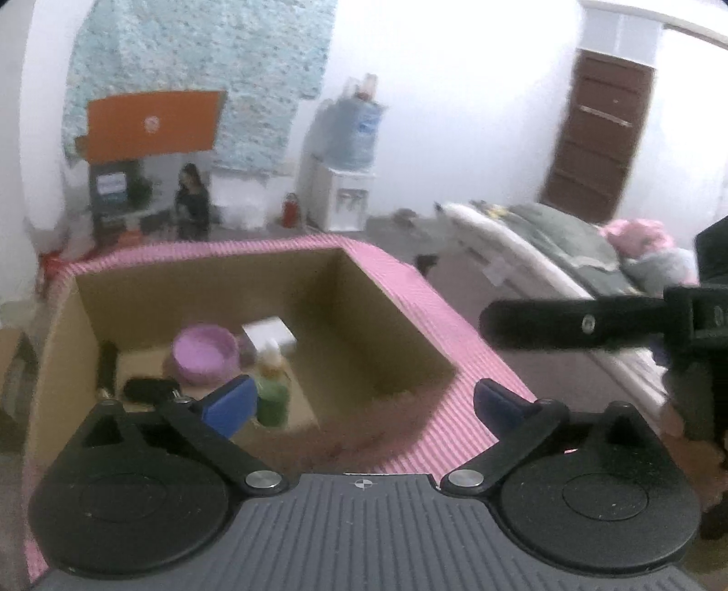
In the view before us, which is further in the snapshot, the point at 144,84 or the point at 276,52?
the point at 276,52

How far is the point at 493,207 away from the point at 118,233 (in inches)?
46.15

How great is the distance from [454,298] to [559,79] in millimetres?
2641

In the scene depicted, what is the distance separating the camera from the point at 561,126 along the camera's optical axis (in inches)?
94.18

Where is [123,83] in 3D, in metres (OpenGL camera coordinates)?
(-1.111, 0.986, -1.060)

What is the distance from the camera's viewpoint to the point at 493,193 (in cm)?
251.0

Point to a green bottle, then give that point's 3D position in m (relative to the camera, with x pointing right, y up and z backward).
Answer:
(271,387), at (-0.073, -0.073, -0.257)

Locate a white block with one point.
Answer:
(269,336)

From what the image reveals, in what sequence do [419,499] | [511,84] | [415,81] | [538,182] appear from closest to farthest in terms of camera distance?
[419,499]
[415,81]
[511,84]
[538,182]

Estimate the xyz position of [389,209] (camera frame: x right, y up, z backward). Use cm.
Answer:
(16.4, 55.7, -217.8)

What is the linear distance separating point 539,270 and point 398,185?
5.326 feet

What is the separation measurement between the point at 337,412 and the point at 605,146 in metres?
2.992

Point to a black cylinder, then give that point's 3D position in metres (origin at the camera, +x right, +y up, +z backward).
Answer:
(107, 367), at (-0.261, -0.072, -0.272)

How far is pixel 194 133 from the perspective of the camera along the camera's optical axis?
2.913 feet

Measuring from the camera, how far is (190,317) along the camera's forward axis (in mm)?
338

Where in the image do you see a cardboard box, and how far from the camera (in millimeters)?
(401, 337), 304 millimeters

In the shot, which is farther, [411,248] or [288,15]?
[411,248]

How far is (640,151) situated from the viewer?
183.9 centimetres

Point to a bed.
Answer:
[570,246]

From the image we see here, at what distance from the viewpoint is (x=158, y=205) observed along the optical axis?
3.126 feet

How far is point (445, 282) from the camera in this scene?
0.887 meters

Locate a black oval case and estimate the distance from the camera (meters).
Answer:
(147,390), 0.272 meters

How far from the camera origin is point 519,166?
2.472 metres
